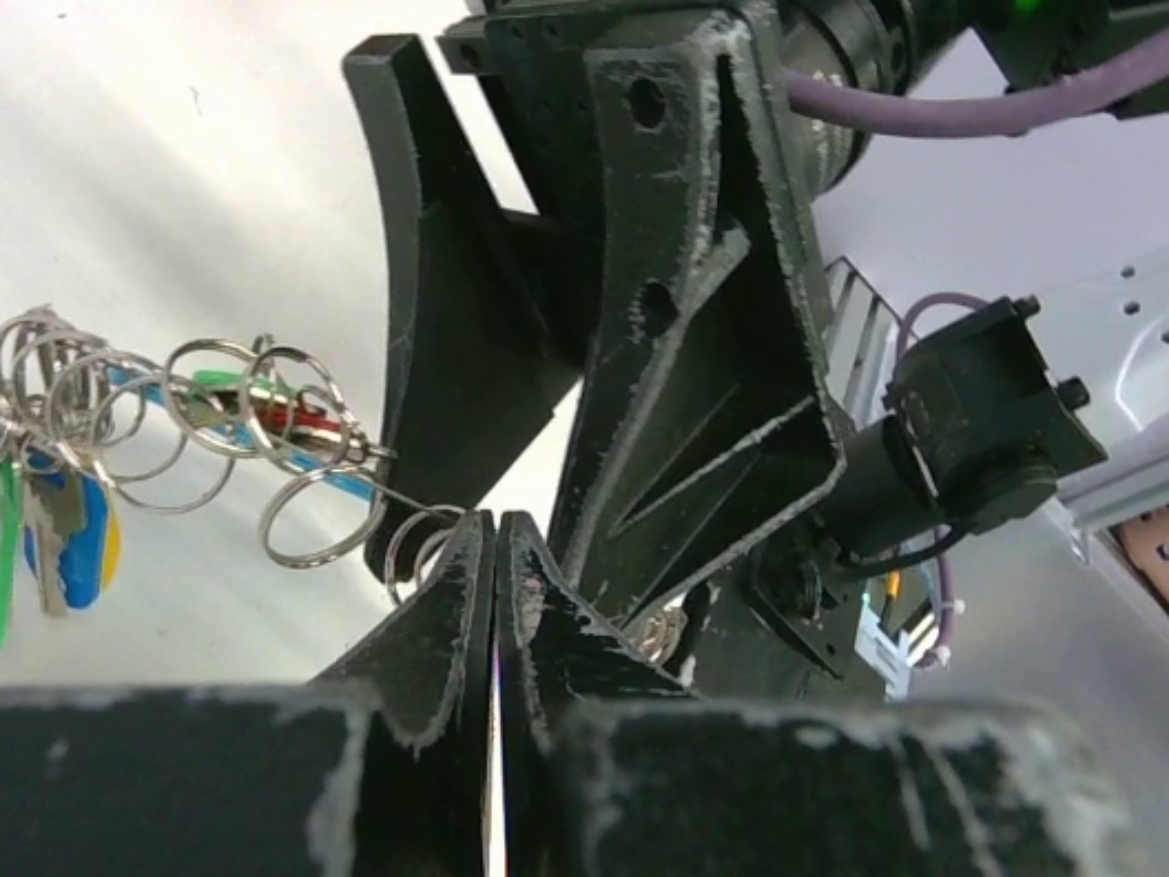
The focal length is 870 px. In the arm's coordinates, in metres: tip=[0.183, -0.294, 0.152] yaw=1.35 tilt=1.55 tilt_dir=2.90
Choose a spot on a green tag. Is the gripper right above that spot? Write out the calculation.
Green tag: at (1, 501)
Spot straight below the gripper: (220, 748)
Offset right in the picture ≈ -0.073 m
Offset up in the picture ≈ 0.019 m
Picture right, in the arm's axes = (cos(yaw), sin(yaw)) = (cos(1.35), sin(1.35)) = (0.219, 0.976)
Picture up, in the arm's axes = (-sin(yaw), cos(yaw)) = (-0.976, 0.219)
Move = offset right × picture right + offset up × picture up = -0.073 × (0.219, 0.976) + 0.019 × (-0.976, 0.219) = (-0.035, -0.067) m
Goal = tip + move = (0.183, -0.294) + (-0.035, -0.067) = (0.148, -0.361) m
Distance to move = √((-0.035)² + (-0.067)²) = 0.076 m
Lined up (within 0.02 m)? 0.076 ≥ 0.02, so no
